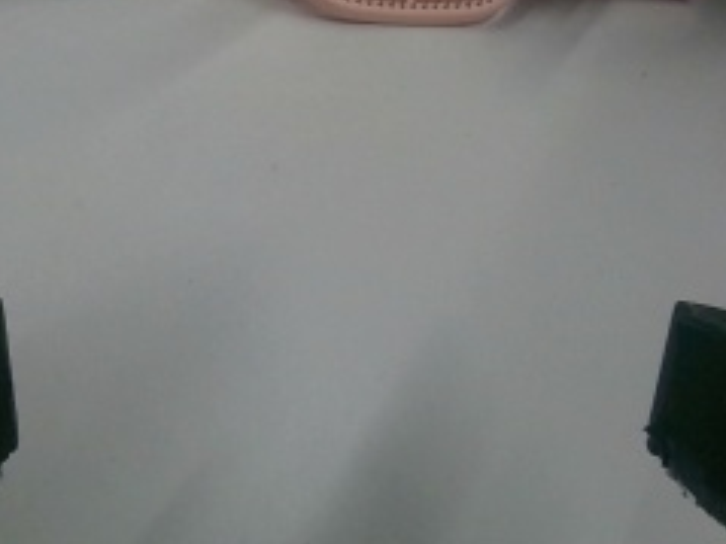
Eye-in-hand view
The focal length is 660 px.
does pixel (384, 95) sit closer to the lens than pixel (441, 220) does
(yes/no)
No

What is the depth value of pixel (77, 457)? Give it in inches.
About 5 in

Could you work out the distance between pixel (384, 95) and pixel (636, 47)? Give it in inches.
About 5 in

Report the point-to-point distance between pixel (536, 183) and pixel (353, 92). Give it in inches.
About 3 in

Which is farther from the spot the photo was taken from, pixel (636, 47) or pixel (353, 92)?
Pixel (636, 47)

